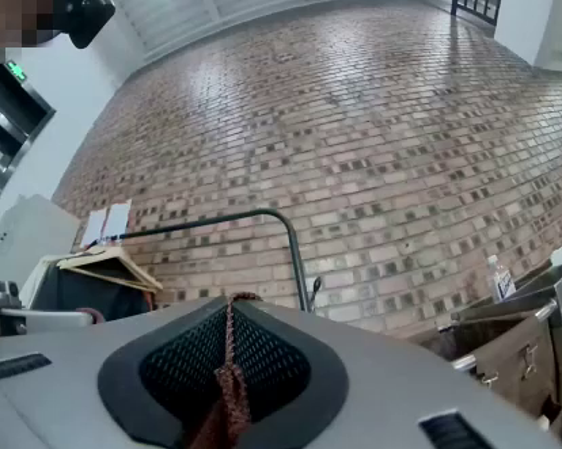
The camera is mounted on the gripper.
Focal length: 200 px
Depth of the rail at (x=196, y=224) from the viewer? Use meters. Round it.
Approximately 0.95 meters.
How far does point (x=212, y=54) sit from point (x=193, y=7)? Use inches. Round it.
Approximately 63 inches.
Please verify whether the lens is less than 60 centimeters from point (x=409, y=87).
No.
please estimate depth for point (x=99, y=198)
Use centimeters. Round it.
Approximately 123 centimeters.
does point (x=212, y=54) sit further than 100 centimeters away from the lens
Yes.
